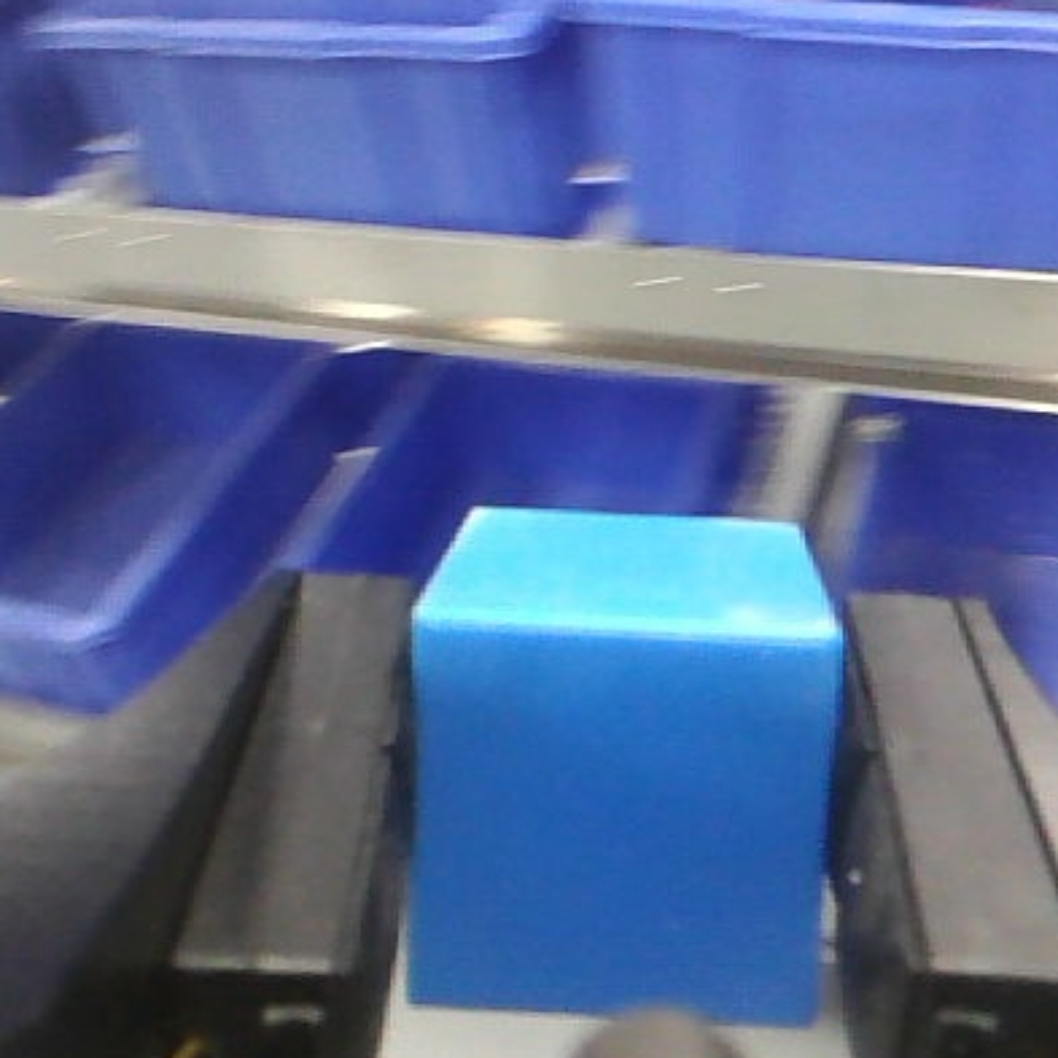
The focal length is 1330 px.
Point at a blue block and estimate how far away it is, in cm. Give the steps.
Position in the image: (625, 755)
Edges: (608, 1010), (634, 516)
Size in pixels = sqrt((634 - 608)**2 + (1010 - 516)**2) = 495 px
Real size ~ 4.4 cm
Depth = focal length * real size / size in pixels = 1330 * 4.4 / 495 = 11.8 cm
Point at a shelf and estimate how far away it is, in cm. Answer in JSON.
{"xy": [574, 310], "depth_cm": 90.4}
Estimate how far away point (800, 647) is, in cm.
10.3
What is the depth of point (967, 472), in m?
1.305
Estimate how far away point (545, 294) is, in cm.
90.4
